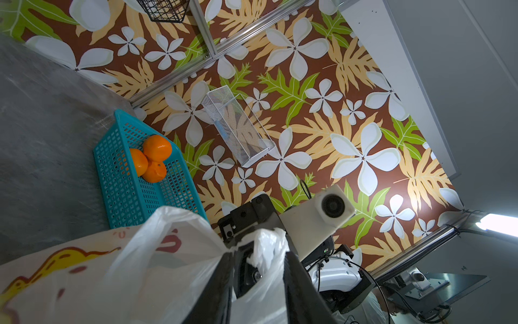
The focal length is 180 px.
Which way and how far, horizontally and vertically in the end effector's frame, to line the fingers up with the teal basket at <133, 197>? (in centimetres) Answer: 23.6 cm to the left, 12.8 cm down
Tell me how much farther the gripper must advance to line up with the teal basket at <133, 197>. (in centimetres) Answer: 21.7 cm
